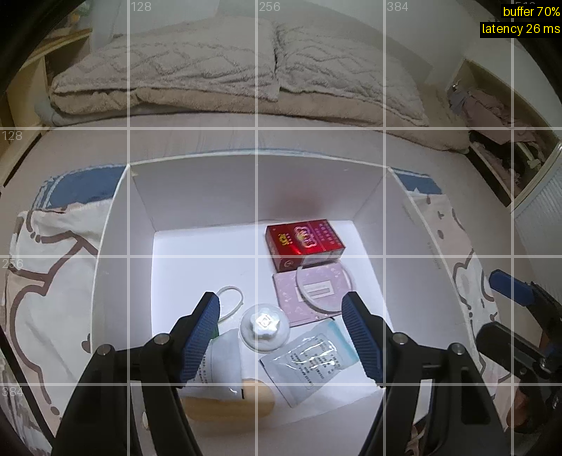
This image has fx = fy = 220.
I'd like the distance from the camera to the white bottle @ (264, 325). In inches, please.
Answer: Approximately 7.5 inches.
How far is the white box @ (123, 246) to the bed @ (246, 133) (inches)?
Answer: Approximately 15.2 inches.
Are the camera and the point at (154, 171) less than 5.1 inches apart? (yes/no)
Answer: No.
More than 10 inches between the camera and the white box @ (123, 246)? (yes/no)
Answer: No.
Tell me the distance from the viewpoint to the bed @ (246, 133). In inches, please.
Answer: Approximately 17.5 inches.
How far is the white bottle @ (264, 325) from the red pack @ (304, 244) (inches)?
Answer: Approximately 4.3 inches.
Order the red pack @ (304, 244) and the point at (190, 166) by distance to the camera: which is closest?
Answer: The point at (190, 166).
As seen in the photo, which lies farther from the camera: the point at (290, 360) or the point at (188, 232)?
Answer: The point at (188, 232).
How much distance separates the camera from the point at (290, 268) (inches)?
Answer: Approximately 10.1 inches.
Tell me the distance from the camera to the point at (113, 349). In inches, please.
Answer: Approximately 2.5 inches.
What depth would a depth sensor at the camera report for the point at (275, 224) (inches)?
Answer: Approximately 11.6 inches.
